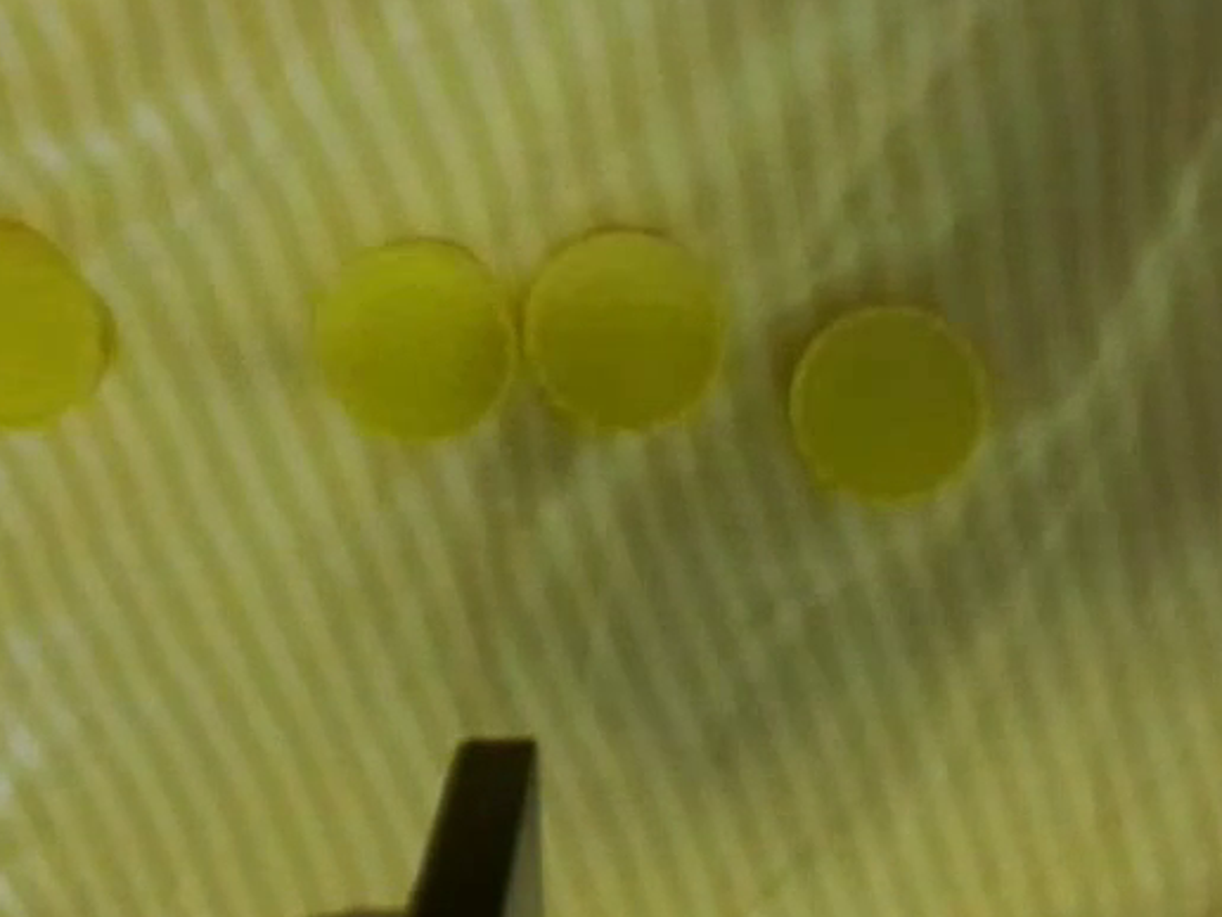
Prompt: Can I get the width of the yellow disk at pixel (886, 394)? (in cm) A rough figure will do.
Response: Approx. 3 cm.

